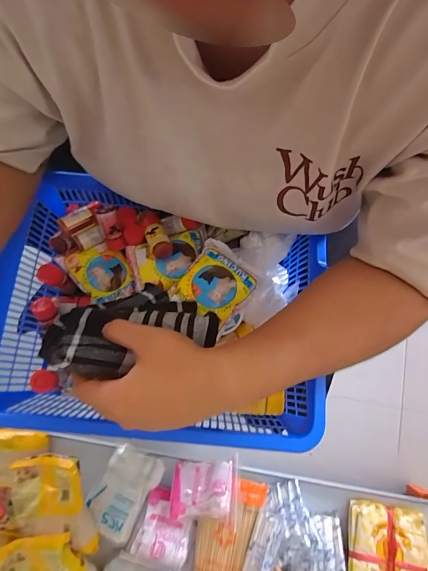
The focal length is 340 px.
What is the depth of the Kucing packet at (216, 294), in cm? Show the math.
Edges: (189, 268), (241, 320)
Actual size ~ 7.8 cm
Size in pixels = sqrt((241 - 189)**2 + (320 - 268)**2) = 74 px
Distance = focal length * actual size / size in pixels = 340 * 7.8 / 74 = 35.8 cm
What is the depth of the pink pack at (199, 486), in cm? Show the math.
Edges: (170, 491), (237, 491)
Actual size ~ 13.1 cm
Size in pixels = 237 - 170 = 67 px
Distance = focal length * actual size / size in pixels = 340 * 13.1 / 67 = 66.5 cm
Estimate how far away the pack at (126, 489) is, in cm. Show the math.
Edges: (148, 454), (103, 537)
Actual size ~ 18.8 cm
Size in pixels = sqrt((148 - 103)**2 + (537 - 454)**2) = 94 px
Distance = focal length * actual size / size in pixels = 340 * 18.8 / 94 = 68.0 cm
